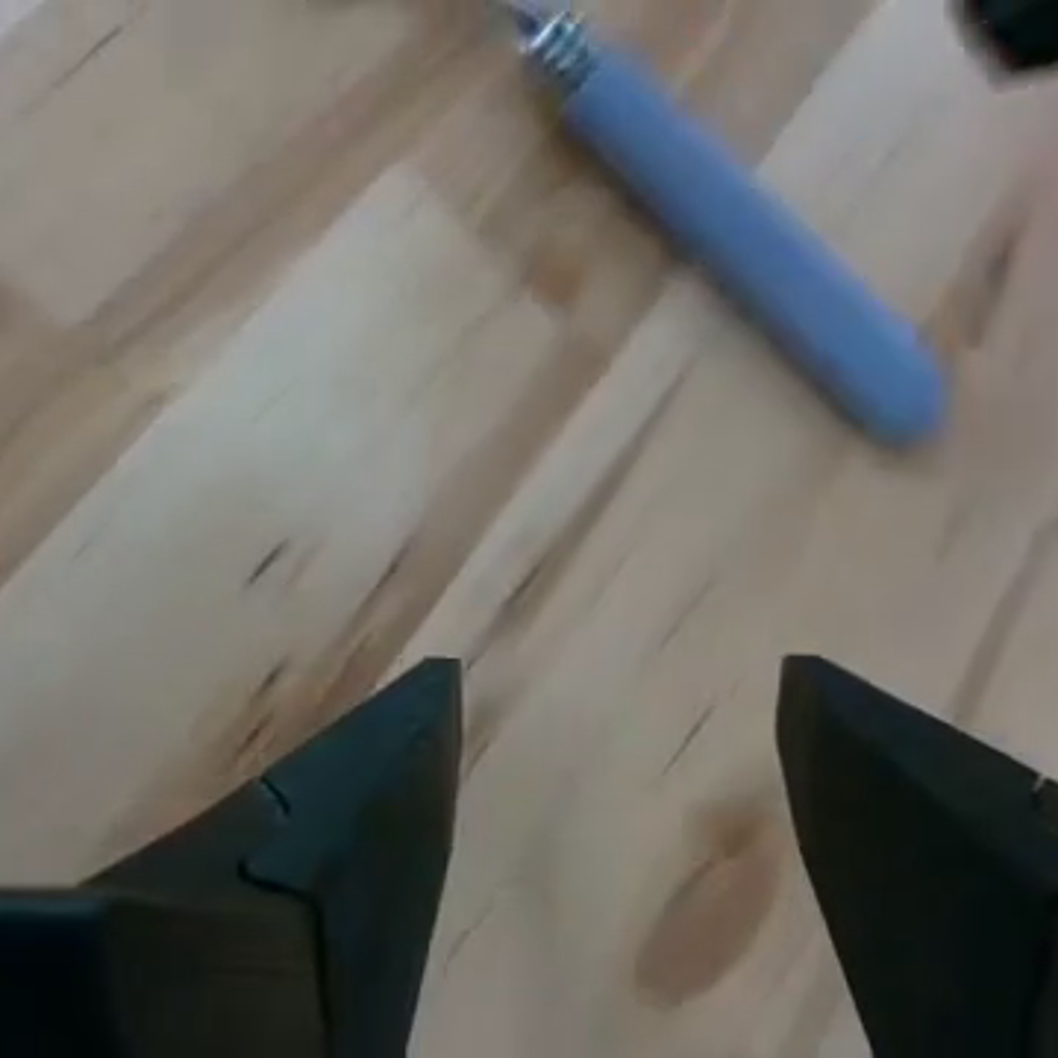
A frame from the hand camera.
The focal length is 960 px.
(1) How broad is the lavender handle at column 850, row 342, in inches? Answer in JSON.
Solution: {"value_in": 0.7}
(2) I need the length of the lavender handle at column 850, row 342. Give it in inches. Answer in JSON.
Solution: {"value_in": 3.4}
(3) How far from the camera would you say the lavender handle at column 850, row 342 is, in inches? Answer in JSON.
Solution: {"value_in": 6.3}
